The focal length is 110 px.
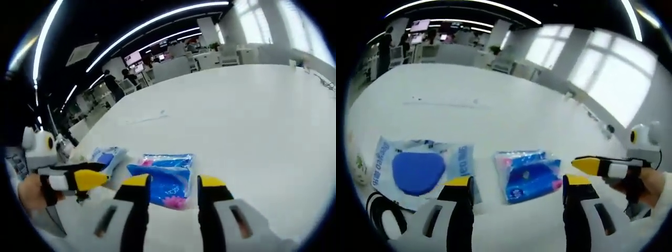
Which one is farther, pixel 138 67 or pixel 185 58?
pixel 138 67

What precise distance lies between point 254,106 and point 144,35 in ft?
18.746

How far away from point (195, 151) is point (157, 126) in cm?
17.5

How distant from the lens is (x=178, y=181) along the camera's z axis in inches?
6.60

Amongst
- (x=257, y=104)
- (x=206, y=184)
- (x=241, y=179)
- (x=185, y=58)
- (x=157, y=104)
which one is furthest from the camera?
(x=185, y=58)

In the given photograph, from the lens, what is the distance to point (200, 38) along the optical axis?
12.321 ft

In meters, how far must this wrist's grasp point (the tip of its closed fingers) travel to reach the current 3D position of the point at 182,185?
0.051

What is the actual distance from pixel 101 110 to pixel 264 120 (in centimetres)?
563.2

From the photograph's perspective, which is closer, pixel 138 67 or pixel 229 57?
pixel 229 57

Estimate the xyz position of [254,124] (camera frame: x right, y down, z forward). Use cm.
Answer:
(19.9, -0.8, 21.3)

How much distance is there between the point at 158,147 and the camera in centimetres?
28.0

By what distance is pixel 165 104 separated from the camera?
47.9cm

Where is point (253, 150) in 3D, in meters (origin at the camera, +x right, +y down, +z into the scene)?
(0.157, 0.045, 0.169)

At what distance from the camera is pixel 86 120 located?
4.076m

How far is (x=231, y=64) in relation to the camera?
7.181 ft

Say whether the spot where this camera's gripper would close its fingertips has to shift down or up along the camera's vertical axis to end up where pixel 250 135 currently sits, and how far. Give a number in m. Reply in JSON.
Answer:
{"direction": "up", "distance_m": 0.038}

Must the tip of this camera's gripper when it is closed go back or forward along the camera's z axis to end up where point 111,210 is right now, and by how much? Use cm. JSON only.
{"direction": "back", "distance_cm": 8.6}

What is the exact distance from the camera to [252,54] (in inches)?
69.30

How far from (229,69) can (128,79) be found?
109.63 inches

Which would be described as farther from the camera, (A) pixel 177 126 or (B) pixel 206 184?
(A) pixel 177 126

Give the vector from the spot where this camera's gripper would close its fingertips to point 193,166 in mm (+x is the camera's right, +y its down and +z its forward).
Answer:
(27, 20, 74)

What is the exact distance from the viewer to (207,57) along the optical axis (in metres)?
2.351

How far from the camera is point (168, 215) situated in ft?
0.450

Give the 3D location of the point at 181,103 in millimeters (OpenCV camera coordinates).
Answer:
(32, -96, 434)

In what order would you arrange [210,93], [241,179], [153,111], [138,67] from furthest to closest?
1. [138,67]
2. [153,111]
3. [210,93]
4. [241,179]

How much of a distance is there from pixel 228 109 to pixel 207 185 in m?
0.270

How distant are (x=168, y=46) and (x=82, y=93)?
15.653ft
